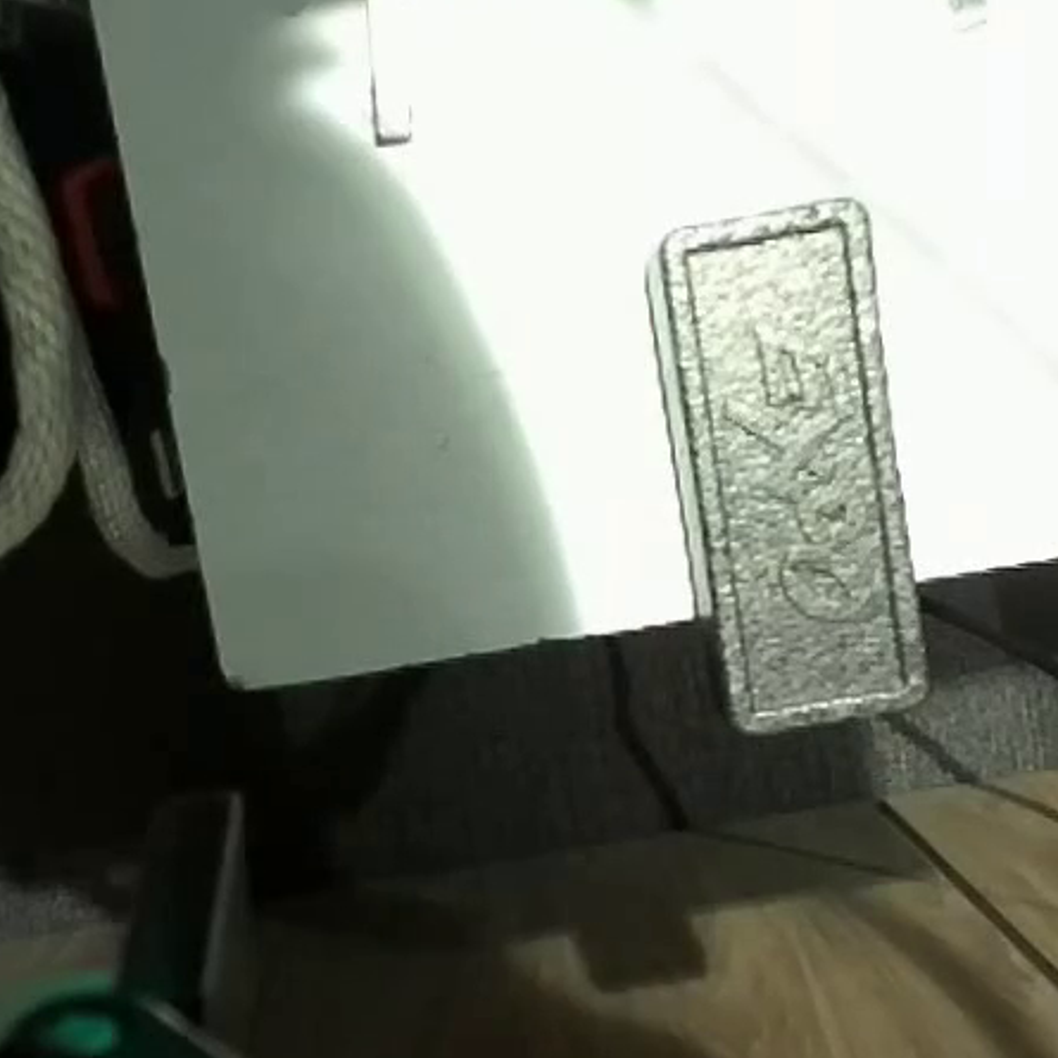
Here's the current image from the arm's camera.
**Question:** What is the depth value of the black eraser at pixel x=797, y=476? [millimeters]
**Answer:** 441

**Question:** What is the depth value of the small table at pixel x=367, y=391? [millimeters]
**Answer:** 450

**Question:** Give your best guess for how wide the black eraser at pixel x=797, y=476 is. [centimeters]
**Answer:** 5.4

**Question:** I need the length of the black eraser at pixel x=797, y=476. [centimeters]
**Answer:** 12.8

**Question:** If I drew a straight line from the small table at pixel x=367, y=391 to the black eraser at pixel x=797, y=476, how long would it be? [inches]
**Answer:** 4.4

